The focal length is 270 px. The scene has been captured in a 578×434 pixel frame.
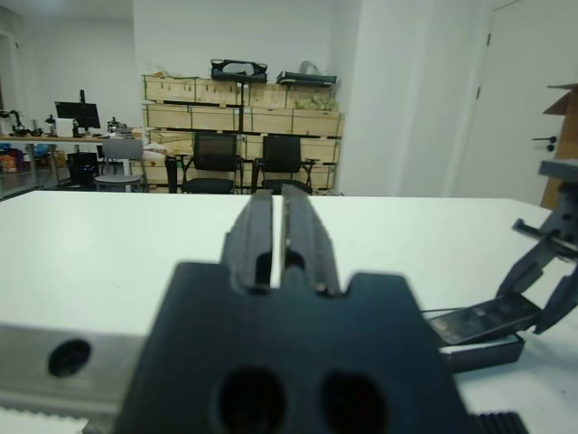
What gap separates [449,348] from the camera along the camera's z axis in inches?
8.44

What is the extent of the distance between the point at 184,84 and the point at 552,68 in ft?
10.501

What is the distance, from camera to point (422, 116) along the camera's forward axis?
2.737m

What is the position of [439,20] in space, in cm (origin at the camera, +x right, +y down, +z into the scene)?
(154.8, -187.7, 246.9)

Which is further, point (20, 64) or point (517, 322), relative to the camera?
point (20, 64)

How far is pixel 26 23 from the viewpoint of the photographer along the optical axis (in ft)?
10.838

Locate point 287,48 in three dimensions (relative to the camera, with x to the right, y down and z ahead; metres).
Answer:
(0.143, -2.056, 3.207)

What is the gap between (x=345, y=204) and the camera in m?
0.653

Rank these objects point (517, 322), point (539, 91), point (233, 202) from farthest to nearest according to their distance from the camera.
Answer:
point (539, 91) > point (233, 202) > point (517, 322)

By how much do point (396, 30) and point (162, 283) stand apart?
124.66 inches

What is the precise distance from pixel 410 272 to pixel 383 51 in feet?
9.586

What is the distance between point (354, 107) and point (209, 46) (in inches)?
73.56

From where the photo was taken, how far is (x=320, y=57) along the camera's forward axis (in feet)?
10.679

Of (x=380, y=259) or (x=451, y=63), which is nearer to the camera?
(x=380, y=259)

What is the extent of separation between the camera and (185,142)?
10.014 feet

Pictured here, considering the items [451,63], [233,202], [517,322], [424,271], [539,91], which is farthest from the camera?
[451,63]

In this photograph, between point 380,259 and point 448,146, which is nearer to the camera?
point 380,259

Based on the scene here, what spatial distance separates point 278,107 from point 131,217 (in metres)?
2.894

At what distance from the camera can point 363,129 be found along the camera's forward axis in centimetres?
281.6

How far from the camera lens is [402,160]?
9.476 ft

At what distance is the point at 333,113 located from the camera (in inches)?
119.53

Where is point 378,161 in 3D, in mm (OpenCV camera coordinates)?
(1126, -627, 2906)

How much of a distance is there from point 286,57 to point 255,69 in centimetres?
51.4
